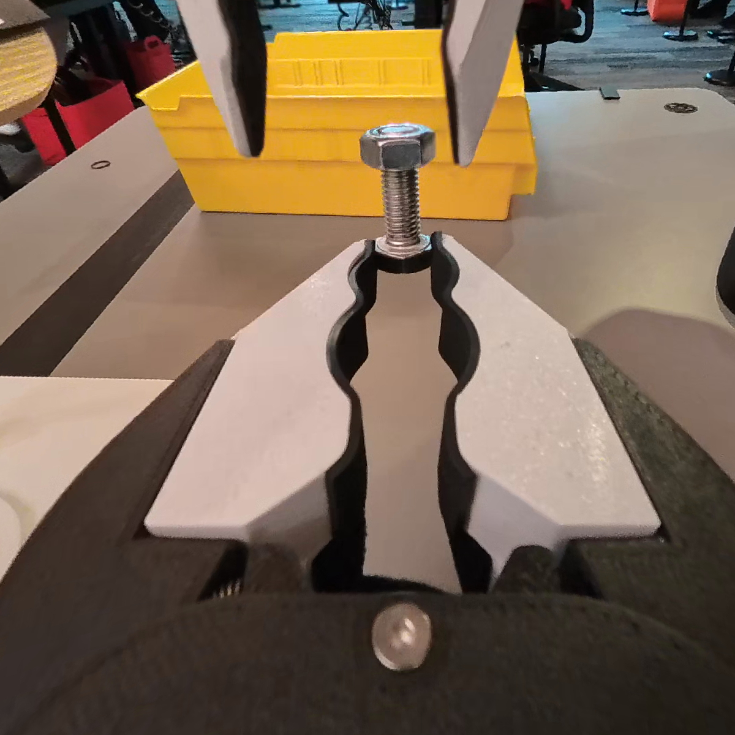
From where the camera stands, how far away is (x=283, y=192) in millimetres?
391

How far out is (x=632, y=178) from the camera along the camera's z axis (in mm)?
405

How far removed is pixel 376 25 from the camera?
3.008 metres

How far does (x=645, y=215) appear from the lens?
36.4 cm

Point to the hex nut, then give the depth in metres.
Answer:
[397, 147], 0.108 metres

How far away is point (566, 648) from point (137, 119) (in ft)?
2.403

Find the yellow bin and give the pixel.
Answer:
(359, 176)

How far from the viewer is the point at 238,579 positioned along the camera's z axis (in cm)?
6.8

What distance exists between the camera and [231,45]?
100 millimetres

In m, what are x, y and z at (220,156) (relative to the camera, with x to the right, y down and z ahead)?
(-0.114, -0.168, 0.372)

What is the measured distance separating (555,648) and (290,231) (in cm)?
37.6

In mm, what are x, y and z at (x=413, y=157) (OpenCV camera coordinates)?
(11, -51, 110)

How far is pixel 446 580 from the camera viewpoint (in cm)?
20.4

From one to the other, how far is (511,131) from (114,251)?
0.314m

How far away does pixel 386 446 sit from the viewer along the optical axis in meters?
0.247

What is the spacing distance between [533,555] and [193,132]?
1.282 feet

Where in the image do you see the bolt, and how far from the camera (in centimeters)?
[400,208], 12.0 centimeters
